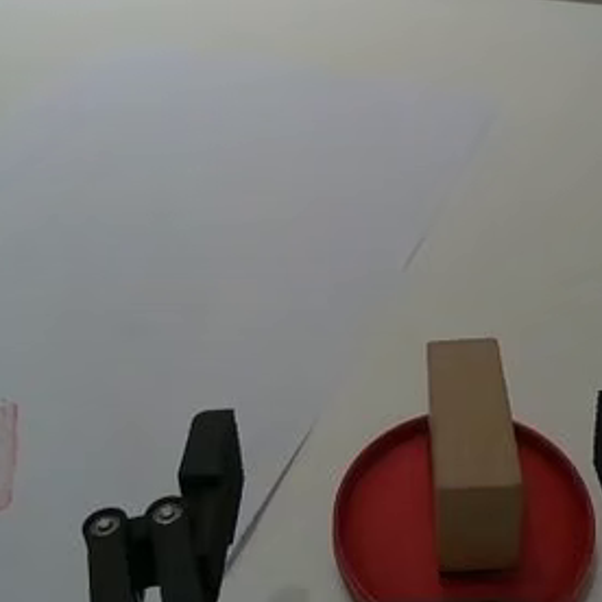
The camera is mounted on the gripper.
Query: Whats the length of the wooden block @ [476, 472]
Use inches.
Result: 2.1 in
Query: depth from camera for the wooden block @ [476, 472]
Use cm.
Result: 19.0 cm
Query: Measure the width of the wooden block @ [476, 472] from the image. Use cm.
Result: 1.9 cm
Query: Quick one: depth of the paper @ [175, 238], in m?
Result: 0.316 m
